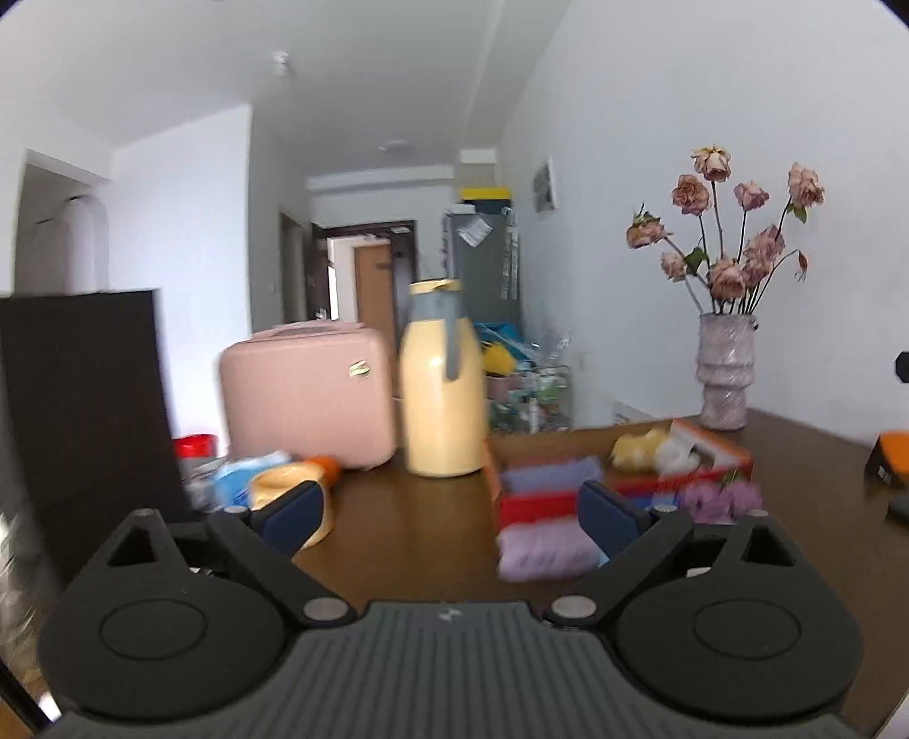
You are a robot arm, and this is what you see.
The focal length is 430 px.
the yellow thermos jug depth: 64 cm
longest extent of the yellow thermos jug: 31 cm
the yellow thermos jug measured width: 13 cm
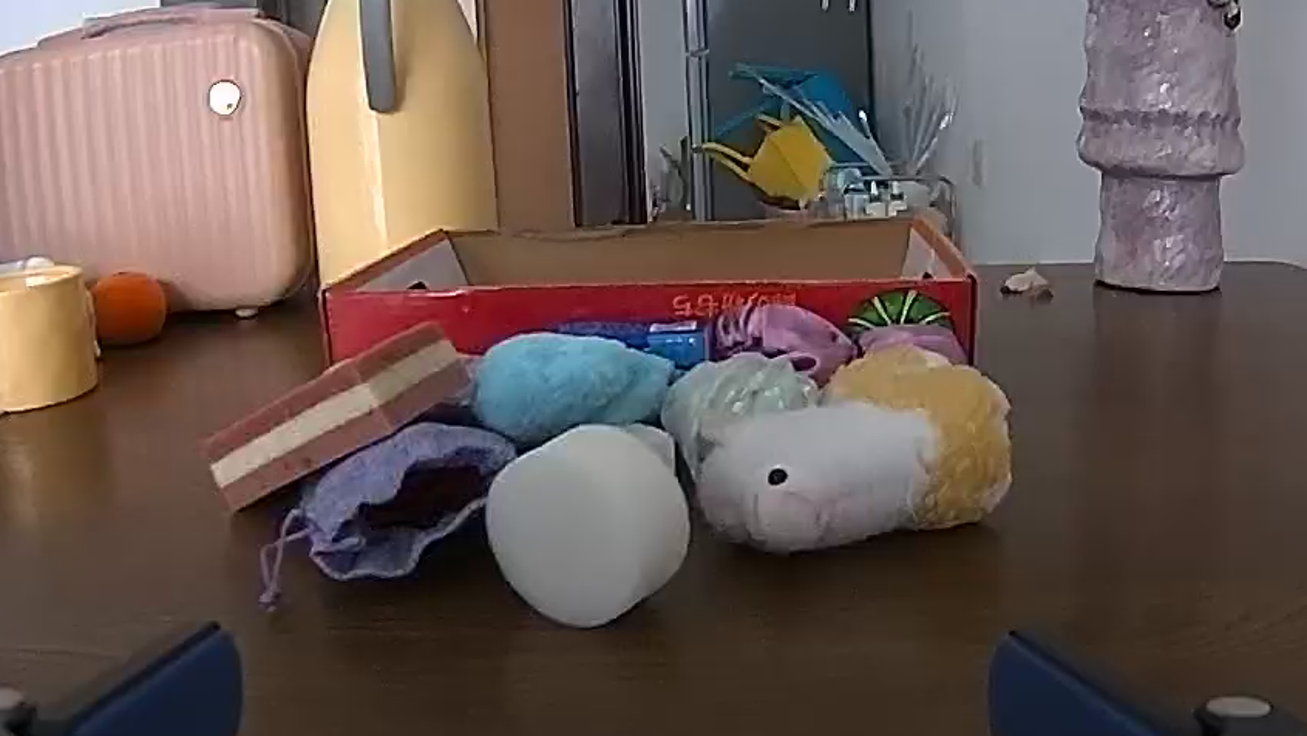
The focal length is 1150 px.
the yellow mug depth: 63 cm
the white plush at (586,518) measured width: 6 cm
